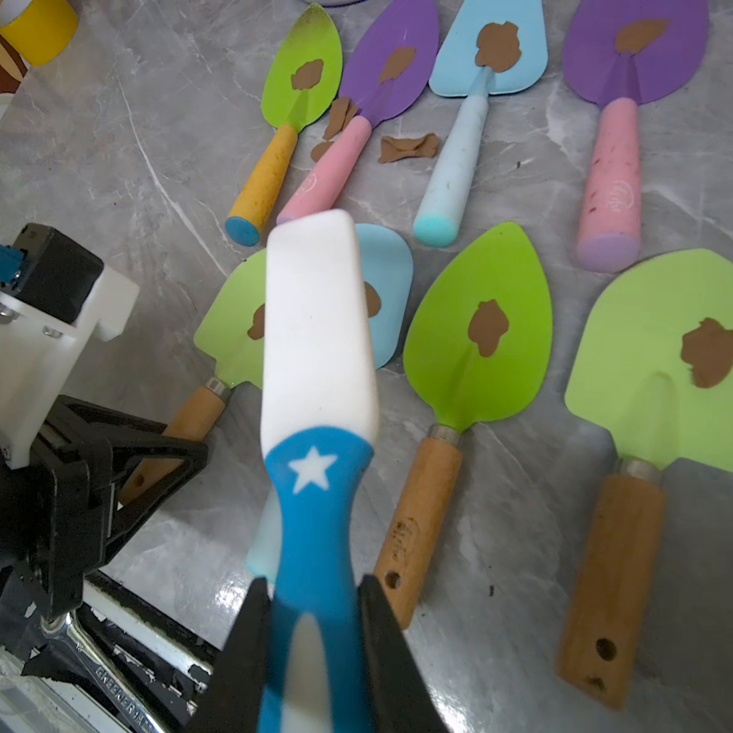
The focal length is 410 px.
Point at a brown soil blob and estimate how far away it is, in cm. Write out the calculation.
Position in the image: (708, 344)
Edge pixels: (693, 381), (720, 324)
Size in pixels = sqrt((720 - 693)^2 + (381 - 324)^2) = 63 px
Physical size ≈ 2.8 cm
Depth = focal length * physical size / size in pixels = 410 * 2.8 / 63 = 18.2 cm
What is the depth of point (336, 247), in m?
0.142
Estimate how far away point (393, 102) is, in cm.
30.0
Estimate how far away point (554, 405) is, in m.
0.207
